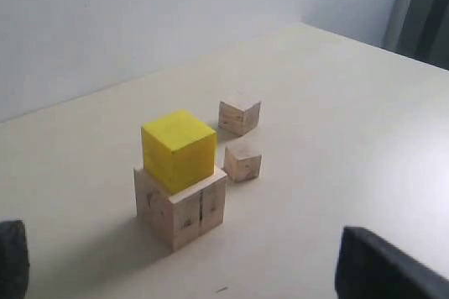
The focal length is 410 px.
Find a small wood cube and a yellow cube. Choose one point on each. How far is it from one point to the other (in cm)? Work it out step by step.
Small wood cube: pixel (180, 217), depth ~ 45.8 cm
Yellow cube: pixel (178, 141), depth ~ 43.0 cm
Difference in the image plane ~ 8.4 cm
Depth difference = 45.8 - 43.0 = 2.8 cm
Distance = sqrt(difference in the image plane**2 + depth difference**2) = sqrt(8.4**2 + 2.8**2) = 8.9 cm
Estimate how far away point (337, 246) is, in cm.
49.1
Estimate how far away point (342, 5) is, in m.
1.208
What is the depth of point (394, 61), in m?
0.918
